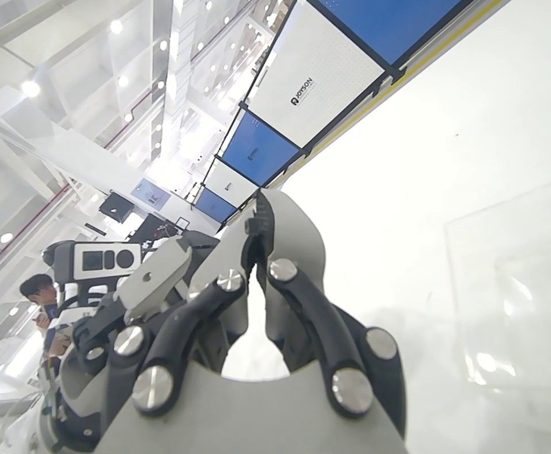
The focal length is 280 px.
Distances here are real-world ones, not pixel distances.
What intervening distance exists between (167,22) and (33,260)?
6.796 meters

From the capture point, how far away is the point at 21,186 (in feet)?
17.690

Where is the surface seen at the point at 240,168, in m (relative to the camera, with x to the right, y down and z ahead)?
(-0.458, -0.798, 3.424)

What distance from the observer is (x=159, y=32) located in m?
5.673

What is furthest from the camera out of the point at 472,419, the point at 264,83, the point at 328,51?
the point at 264,83

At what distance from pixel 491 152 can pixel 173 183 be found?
7475 mm

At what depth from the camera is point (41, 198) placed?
237.38 inches

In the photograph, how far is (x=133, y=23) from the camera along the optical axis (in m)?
4.983

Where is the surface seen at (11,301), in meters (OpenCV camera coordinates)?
(-6.753, 1.903, 6.284)

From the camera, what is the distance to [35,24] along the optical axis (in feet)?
12.413

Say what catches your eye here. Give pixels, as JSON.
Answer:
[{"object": "clear plastic tray", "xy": [550, 268]}]

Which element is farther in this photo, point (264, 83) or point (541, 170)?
point (264, 83)

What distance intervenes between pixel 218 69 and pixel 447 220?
26.532ft

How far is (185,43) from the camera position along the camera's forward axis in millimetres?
6019

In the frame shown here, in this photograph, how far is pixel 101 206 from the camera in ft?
13.824

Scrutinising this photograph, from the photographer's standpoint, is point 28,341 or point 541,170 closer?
point 541,170

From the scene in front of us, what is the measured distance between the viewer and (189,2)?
5.412 meters

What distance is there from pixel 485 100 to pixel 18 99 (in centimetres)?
570.5
